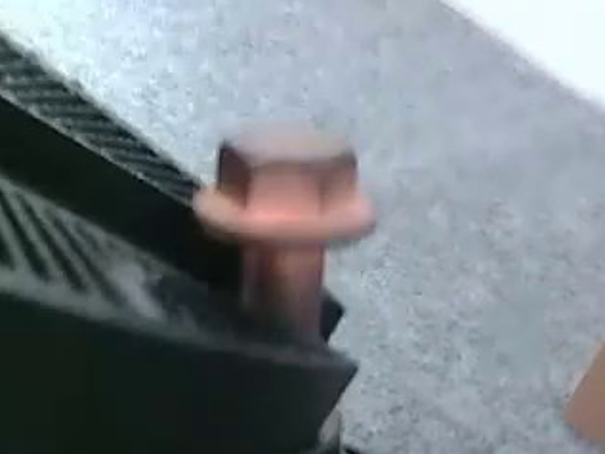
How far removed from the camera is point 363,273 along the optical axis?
383mm

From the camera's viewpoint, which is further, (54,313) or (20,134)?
(20,134)

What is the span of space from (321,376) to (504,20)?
54.6 centimetres

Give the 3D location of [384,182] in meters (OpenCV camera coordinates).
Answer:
(0.042, -0.023, 0.442)

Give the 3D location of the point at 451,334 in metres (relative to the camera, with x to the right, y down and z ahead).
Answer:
(0.064, 0.046, 0.363)

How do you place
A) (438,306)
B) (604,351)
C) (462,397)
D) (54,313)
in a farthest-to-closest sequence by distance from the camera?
(438,306), (462,397), (604,351), (54,313)

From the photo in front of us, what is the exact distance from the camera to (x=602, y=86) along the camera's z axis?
559 millimetres

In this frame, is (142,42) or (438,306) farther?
(142,42)

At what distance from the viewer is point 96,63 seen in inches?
18.82

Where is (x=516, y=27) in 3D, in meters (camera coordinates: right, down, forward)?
(0.146, -0.136, 0.601)

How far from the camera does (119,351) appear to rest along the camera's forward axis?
7.6cm

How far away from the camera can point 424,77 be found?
53.9cm

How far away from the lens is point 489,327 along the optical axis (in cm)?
37.1

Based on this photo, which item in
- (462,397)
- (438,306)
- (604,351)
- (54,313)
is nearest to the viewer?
(54,313)

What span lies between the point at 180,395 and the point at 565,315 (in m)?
0.331

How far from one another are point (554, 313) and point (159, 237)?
30.5cm

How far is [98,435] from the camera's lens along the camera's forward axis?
0.252 ft

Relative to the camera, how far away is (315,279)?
0.111 m

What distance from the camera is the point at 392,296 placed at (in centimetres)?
37.5

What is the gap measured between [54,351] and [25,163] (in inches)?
1.75

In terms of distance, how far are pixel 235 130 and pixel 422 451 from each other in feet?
0.688

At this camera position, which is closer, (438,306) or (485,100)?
(438,306)

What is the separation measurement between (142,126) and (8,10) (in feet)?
0.430
